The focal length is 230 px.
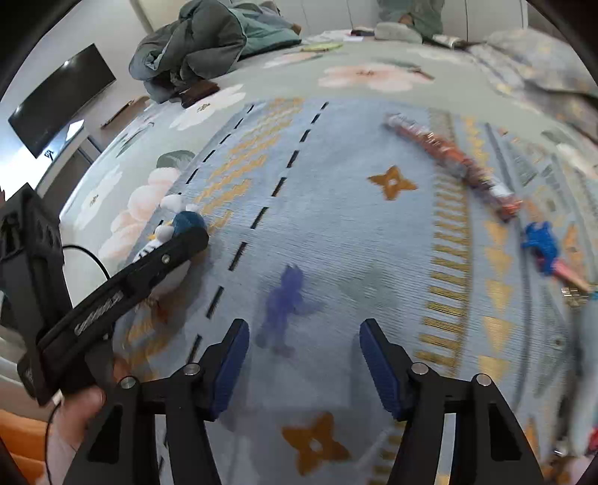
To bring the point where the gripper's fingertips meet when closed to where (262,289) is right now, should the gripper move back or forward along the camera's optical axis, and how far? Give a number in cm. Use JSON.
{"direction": "forward", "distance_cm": 2.7}

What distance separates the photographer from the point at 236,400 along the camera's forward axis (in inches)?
4.87

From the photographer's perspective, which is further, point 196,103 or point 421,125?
point 196,103

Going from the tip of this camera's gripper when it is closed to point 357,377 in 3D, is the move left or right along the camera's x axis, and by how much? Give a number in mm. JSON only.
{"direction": "right", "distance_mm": 30}

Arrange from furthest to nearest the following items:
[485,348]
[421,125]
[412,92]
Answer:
[412,92] > [421,125] > [485,348]

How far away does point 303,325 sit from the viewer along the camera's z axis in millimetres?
138

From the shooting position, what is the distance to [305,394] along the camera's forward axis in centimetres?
11.8

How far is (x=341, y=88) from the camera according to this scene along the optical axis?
0.940 ft

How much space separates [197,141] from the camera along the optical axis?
11.67 inches

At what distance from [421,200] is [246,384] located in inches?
7.20

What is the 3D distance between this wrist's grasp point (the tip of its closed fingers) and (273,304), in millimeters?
30

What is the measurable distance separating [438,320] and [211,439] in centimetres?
16.5

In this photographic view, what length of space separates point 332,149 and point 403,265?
0.139 metres

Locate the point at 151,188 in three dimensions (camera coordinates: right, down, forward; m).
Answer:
(-0.217, -0.108, 0.269)

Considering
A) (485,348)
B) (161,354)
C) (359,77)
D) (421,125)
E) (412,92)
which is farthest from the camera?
(359,77)

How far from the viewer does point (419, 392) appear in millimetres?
62

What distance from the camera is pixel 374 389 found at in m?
0.111

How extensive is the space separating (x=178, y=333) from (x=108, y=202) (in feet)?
1.159

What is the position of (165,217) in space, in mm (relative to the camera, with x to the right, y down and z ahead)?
(-154, -53, 225)

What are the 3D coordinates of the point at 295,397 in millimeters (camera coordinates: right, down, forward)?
(-4, 78, 119)

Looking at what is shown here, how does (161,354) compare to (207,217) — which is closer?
(161,354)

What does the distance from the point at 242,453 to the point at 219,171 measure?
0.878 ft

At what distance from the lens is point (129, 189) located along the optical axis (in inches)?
11.67

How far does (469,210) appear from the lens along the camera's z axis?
0.477ft

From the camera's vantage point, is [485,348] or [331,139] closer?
[485,348]

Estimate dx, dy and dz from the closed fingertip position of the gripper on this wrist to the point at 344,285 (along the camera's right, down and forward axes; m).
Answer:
(0.026, -0.023, 0.015)

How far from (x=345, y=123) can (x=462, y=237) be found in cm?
18.3
